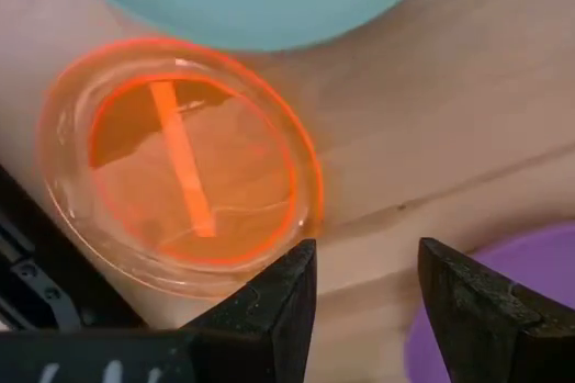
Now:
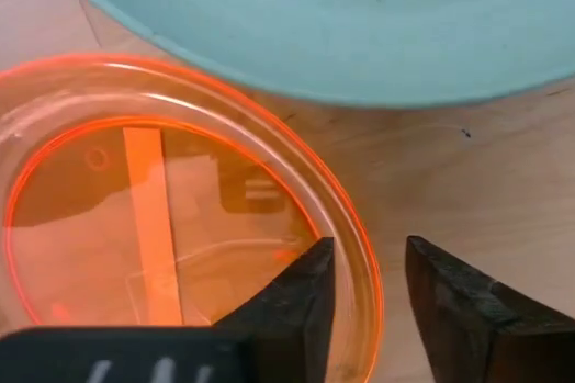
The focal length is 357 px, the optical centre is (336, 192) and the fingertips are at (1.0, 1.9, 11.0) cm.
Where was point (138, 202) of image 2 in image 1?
[168, 140]
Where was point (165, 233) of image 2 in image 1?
[191, 162]
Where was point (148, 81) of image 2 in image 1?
[158, 52]
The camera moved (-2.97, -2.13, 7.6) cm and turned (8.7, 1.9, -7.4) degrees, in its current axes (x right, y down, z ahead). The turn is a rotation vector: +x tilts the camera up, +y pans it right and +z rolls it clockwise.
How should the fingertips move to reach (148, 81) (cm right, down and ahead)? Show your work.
Same point in image 1: (158, 52)
Lens distortion: small
Corrected for the turn = (158, 52) rotated by (-8.7, -1.9, 7.4) degrees = (168, 88)
Parallax in x = 168 - 148 = 20 px
Pixels from centre = 168 - 336 = -168 px
Depth = (focal length · move right - pixels from centre · move ahead) / parallax = (357 · (-2.97) - (-168) · 7.6) / 20 = (-1060.29 - (-1276.8)) / 20 = 216.51 / 20 = 10.8 cm
Right of the camera = (x - centre x) · depth / focal length = (148 - 336) · 10.8 / 357 = -5.7 cm
Down from the camera = (y - centre y) · depth / focal length = (81 - 192) · 10.8 / 357 = -3.4 cm
From the fingertips = (right, down, depth) - fingertips = (-5.7, -3.4, 10.8) - (1.0, 1.9, 11.0) = (-6.7, -5.3, -0.2) cm
Is that point where the fingertips would close? no
